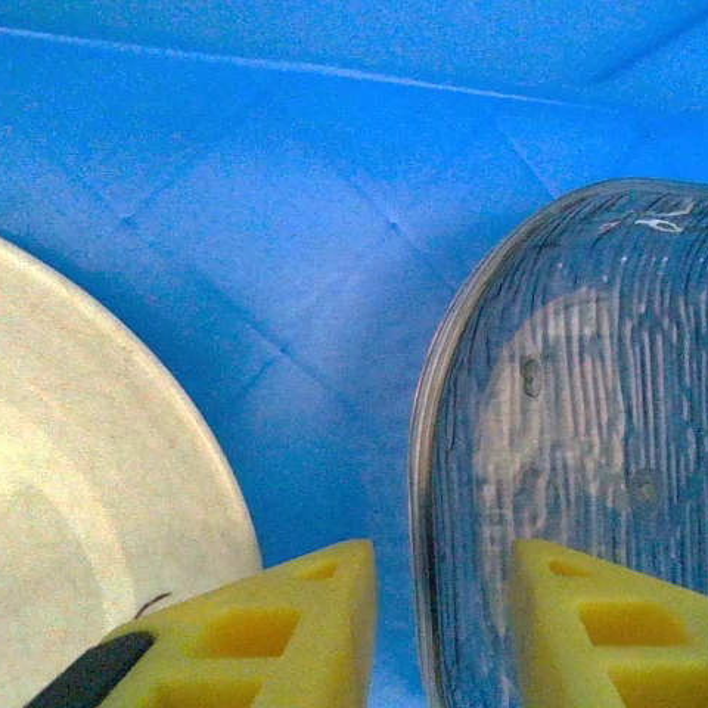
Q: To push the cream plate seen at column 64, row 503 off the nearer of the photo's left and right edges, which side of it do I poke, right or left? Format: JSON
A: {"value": "right"}
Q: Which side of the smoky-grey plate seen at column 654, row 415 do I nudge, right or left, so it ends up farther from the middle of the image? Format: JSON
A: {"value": "left"}
